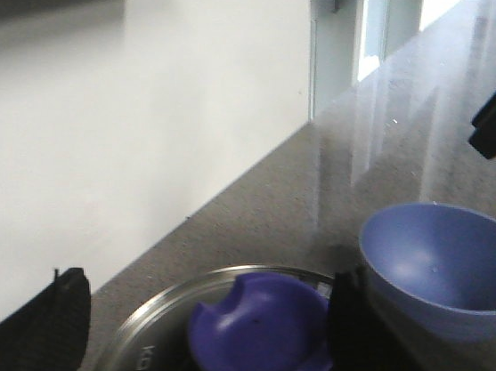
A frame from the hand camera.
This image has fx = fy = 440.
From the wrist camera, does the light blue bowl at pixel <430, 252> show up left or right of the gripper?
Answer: right
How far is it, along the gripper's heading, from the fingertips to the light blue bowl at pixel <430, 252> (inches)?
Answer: roughly 11.5 in
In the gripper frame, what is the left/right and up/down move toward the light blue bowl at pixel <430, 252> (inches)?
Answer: 8.9 in right, then 6.2 in down
